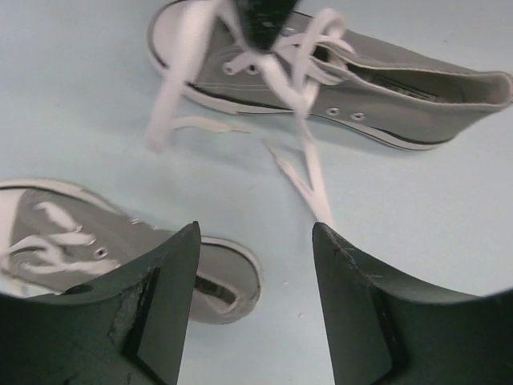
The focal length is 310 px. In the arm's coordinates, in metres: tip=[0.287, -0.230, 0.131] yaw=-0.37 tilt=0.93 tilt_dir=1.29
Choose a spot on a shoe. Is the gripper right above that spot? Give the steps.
Shoe: pixel (66, 237)
Where the gripper would land: (273, 221)
Offset right in the image ≈ -0.145 m
Offset up in the image ≈ -0.009 m
Image right, in the arm's axes = (cos(yaw), sin(yaw)) = (cos(-0.37), sin(-0.37)) = (0.932, -0.362)
Image up, in the arm's axes = (-sin(yaw), cos(yaw)) = (0.362, 0.932)
Move = offset right × image right + offset up × image up = -0.145 × (0.932, -0.362) + (-0.009) × (0.362, 0.932) = (-0.138, 0.044) m
Target = tip + move = (0.287, -0.230) + (-0.138, 0.044) = (0.149, -0.186) m
Distance to move = √((-0.138)² + 0.044²) = 0.145 m
Lined up (within 0.02 m)? 0.145 ≥ 0.02, so no
